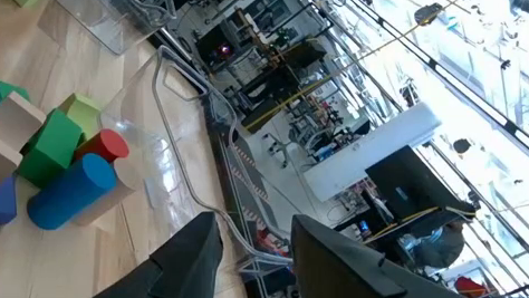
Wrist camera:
Prompt: Is the horizontal gap from the red cylinder located at (106, 143) to the right edge bigger than half the image width?
Response: yes

Prompt: Which direction, left or right, is a sideways-moving arm going if it passes over the red cylinder located at (106, 143) before the pale unpainted wooden block located at (13, 121)?
Response: left

